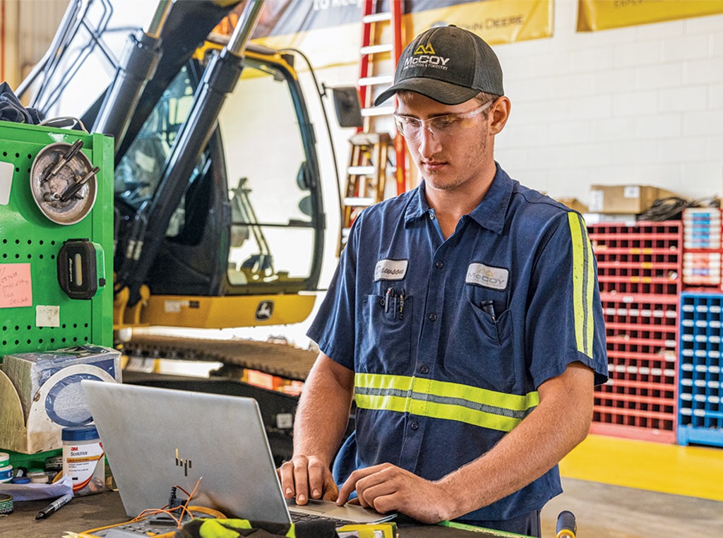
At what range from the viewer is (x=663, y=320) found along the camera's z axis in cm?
631

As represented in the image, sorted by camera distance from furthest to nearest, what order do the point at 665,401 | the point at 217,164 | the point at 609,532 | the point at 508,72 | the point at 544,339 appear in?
1. the point at 508,72
2. the point at 665,401
3. the point at 217,164
4. the point at 609,532
5. the point at 544,339

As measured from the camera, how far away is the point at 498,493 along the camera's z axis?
5.27 ft

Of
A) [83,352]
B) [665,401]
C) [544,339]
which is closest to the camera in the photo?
[544,339]

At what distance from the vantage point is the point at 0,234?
6.37ft

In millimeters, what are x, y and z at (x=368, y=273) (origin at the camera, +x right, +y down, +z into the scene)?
(16, 11, 1999)

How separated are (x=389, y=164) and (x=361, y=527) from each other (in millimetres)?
6884

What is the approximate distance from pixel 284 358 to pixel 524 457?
11.7 feet

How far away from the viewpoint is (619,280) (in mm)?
6516

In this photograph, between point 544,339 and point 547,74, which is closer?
point 544,339

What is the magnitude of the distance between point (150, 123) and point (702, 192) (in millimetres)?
4248

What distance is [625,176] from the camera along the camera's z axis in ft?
22.4

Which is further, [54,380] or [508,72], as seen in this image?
[508,72]

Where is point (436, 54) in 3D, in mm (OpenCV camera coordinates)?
(166, -473, 1799)

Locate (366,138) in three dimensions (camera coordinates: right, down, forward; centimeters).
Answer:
(5, -125, 781)

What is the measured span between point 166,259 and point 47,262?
3076 mm

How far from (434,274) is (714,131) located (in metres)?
5.33

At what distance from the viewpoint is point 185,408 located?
131 cm

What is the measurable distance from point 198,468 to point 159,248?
149 inches

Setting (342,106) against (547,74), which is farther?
(547,74)

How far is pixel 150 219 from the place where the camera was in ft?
15.7

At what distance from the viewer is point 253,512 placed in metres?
1.34

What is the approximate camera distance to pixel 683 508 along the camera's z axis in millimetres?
4590
